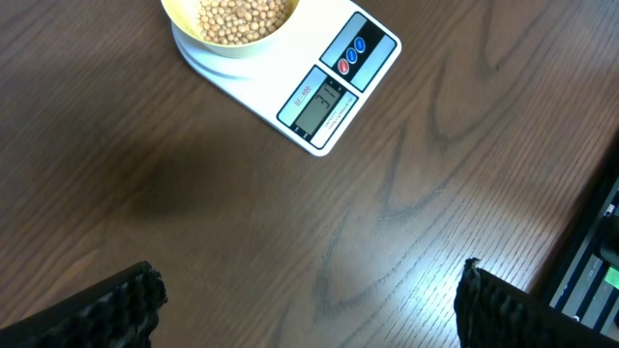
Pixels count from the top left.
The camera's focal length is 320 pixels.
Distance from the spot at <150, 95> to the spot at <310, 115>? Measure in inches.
6.7
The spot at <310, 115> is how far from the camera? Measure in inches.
12.2
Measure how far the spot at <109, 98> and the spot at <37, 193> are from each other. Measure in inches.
4.6
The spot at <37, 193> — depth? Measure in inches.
12.1
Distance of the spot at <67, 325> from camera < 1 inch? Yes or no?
No
